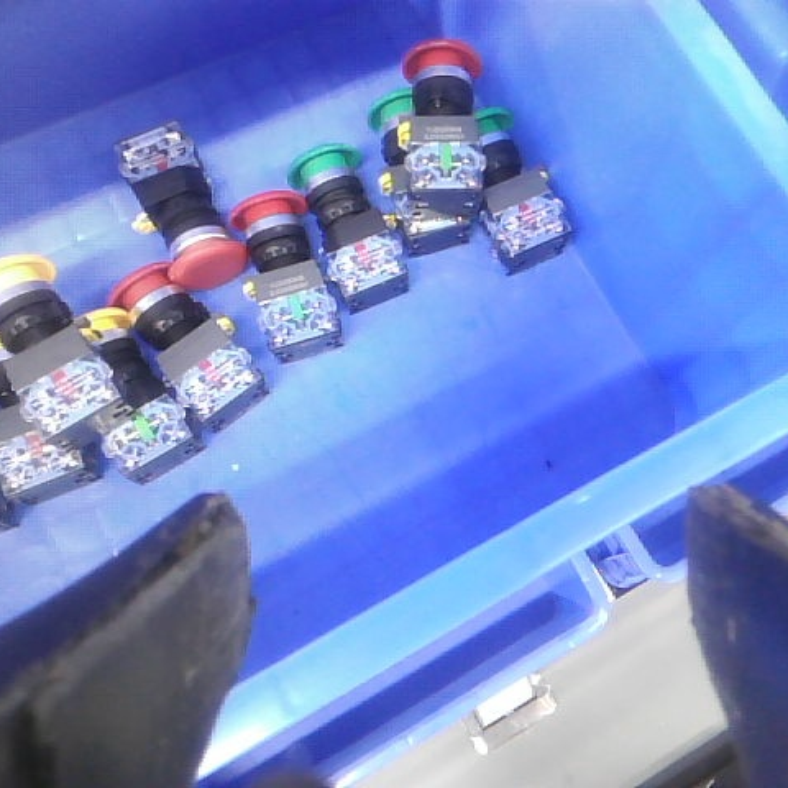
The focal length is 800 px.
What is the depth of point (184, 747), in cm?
8.7
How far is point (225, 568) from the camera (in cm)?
9.3
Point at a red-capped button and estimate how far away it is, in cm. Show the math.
Position in the image: (430, 53)
Opposite edges: (402, 61), (479, 57)
Size in the image = sqrt((479 - 402)^2 + (61 - 57)^2) = 77 px
Actual size ≈ 3.7 cm
Depth = focal length * actual size / size in the image = 800 * 3.7 / 77 = 38.4 cm
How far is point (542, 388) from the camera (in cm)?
39.5
